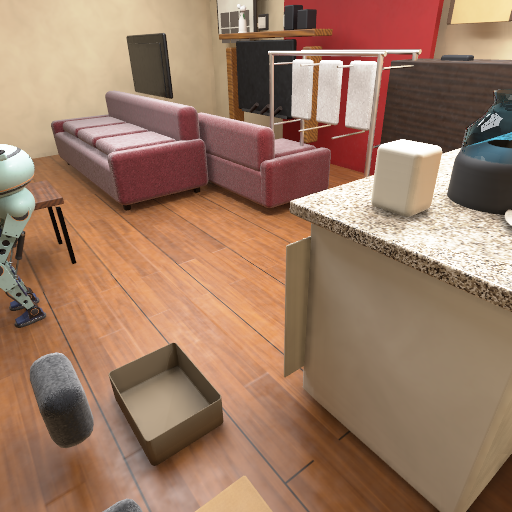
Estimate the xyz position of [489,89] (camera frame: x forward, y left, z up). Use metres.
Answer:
(2.181, -1.324, 0.944)

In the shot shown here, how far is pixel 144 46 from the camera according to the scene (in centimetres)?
489.6

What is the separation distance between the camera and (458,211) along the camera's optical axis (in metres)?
1.20

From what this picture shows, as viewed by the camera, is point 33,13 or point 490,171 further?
point 33,13

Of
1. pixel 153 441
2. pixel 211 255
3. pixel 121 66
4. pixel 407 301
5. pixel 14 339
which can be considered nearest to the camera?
pixel 407 301

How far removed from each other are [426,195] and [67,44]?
5764mm

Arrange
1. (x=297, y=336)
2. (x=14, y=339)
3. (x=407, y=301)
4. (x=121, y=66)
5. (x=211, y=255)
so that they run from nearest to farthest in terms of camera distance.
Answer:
(x=407, y=301)
(x=297, y=336)
(x=14, y=339)
(x=211, y=255)
(x=121, y=66)

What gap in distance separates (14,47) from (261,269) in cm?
471.6

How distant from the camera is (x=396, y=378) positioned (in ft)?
4.05

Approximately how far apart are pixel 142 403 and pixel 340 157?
12.851 ft

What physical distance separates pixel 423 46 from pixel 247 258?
264.8cm

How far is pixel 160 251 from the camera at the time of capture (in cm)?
292.7

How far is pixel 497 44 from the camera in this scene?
3.24 m

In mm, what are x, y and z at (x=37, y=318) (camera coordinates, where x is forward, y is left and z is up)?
(2202, 1251, -358)

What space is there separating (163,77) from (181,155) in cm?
170.3

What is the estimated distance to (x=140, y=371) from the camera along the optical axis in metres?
1.75

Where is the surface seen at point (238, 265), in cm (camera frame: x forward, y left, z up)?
(271.7, 12.4, -6.7)

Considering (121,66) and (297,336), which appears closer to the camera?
(297,336)

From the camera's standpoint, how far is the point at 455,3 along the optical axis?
3168 mm

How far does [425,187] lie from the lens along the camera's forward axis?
1134 mm

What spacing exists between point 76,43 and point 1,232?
4526mm

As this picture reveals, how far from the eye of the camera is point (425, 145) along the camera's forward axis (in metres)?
1.12

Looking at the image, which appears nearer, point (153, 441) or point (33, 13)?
point (153, 441)
